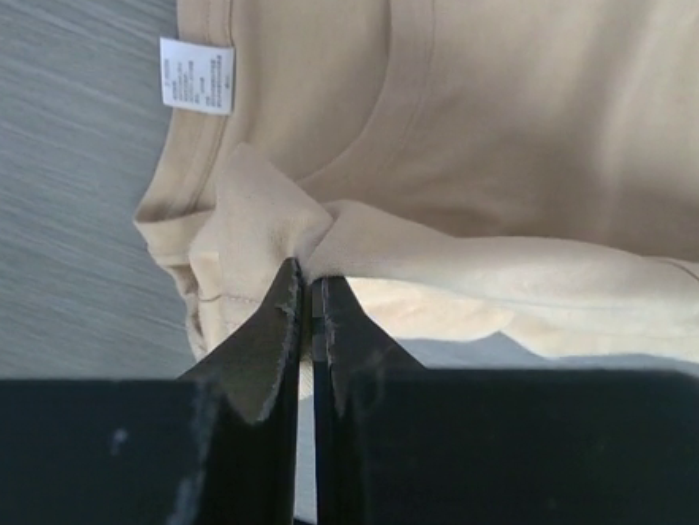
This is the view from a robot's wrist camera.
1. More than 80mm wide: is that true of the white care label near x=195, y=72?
no
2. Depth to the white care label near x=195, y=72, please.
~26.6cm
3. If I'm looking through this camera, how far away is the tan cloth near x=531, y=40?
~24.8cm
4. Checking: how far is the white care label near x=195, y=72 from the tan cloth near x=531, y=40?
~13.9cm
